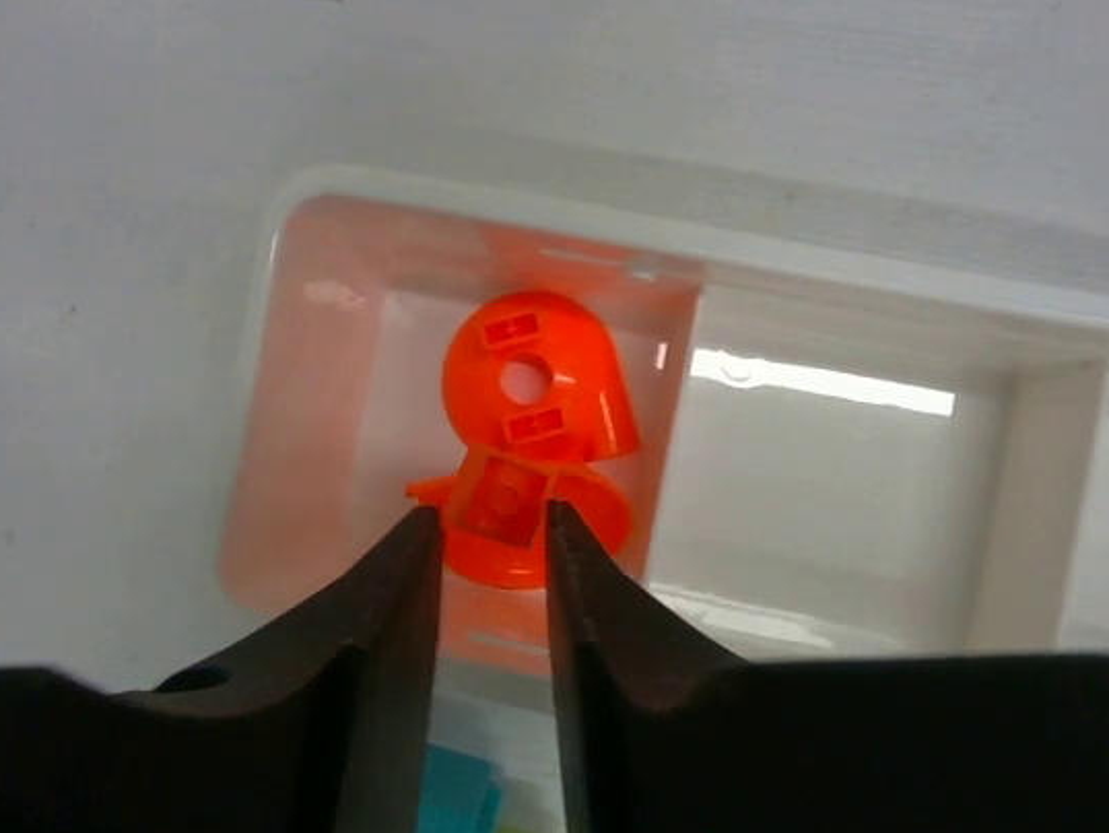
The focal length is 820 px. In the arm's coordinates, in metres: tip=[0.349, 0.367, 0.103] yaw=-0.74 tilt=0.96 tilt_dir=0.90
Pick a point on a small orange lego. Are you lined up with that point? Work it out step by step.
Small orange lego: pixel (501, 500)
Going straight down, the gripper lands at: (518, 513)
Offset right in the picture ≈ -0.004 m
Offset up in the picture ≈ 0.003 m
Picture right, in the arm's axes = (cos(yaw), sin(yaw)) = (cos(-0.74), sin(-0.74)) = (0.738, -0.674)
Picture up, in the arm's axes = (-sin(yaw), cos(yaw)) = (0.674, 0.738)
Move = offset right × picture right + offset up × picture up = -0.004 × (0.738, -0.674) + 0.003 × (0.674, 0.738) = (-0.001, 0.005) m
New position = tip + move = (0.349, 0.367) + (-0.001, 0.005) = (0.348, 0.372) m
Length of the move = √((-0.001)² + 0.005²) = 0.005 m
Lined up (within 0.02 m)? 0.005 < 0.02, so yes
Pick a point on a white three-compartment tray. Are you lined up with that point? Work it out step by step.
White three-compartment tray: pixel (889, 287)
Going straight down, the gripper lands at: (518, 513)
Offset right in the picture ≈ 0.075 m
Offset up in the picture ≈ 0.043 m
Picture right, in the arm's axes = (cos(yaw), sin(yaw)) = (cos(-0.74), sin(-0.74)) = (0.738, -0.674)
Picture up, in the arm's axes = (-sin(yaw), cos(yaw)) = (0.674, 0.738)
Move = offset right × picture right + offset up × picture up = 0.075 × (0.738, -0.674) + 0.043 × (0.674, 0.738) = (0.084, -0.019) m
New position = tip + move = (0.349, 0.367) + (0.084, -0.019) = (0.433, 0.348) m
Length of the move = √(0.084² + (-0.019)²) = 0.086 m
Lined up (within 0.02 m)? 0.086 ≥ 0.02, so no
